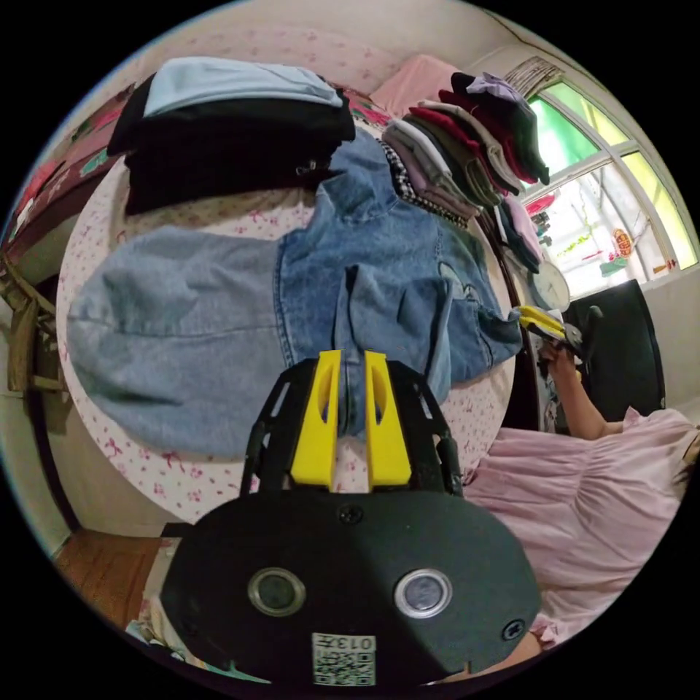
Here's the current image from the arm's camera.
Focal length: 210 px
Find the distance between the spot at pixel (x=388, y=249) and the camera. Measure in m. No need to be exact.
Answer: 0.35m
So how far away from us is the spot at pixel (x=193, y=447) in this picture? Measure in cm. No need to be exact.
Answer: 16cm
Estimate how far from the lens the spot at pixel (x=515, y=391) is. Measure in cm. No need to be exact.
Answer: 63cm
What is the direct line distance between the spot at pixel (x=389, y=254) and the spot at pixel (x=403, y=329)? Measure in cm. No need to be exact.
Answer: 15cm
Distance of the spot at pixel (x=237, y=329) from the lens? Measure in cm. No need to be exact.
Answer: 23cm
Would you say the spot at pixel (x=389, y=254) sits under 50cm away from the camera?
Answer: Yes
